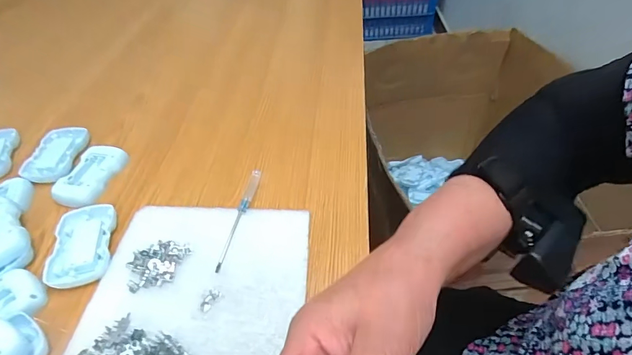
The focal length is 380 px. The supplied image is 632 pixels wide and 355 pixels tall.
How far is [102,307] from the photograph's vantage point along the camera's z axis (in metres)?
0.33

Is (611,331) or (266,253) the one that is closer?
(611,331)

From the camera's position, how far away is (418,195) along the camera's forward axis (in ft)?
3.93

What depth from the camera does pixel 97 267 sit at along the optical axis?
363 millimetres

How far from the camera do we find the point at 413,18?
203.1 centimetres

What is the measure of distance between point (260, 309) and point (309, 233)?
0.09 metres

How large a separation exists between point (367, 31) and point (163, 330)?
6.547ft

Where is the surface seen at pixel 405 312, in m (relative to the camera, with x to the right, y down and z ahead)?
(0.049, 0.074, 0.210)

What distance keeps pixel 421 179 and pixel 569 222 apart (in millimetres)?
936

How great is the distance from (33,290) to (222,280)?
0.17 m

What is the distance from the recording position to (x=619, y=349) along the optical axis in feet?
0.64

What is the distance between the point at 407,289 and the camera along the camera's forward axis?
21.9 centimetres

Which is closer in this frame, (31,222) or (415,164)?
(31,222)

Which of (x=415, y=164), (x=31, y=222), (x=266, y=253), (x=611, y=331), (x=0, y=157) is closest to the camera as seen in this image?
(x=611, y=331)

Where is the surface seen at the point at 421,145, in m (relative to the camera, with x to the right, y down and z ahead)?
(0.394, -0.120, 1.429)

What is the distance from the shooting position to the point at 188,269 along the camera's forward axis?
13.80 inches

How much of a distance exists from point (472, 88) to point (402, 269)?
1187mm

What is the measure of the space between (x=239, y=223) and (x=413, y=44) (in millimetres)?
870

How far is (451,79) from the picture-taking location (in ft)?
4.00

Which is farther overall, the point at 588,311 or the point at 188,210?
the point at 188,210

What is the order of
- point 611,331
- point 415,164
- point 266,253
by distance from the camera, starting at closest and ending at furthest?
point 611,331 < point 266,253 < point 415,164

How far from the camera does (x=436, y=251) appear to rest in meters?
0.24

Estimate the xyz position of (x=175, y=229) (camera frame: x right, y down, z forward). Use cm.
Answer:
(-14.0, 5.2, 38.0)
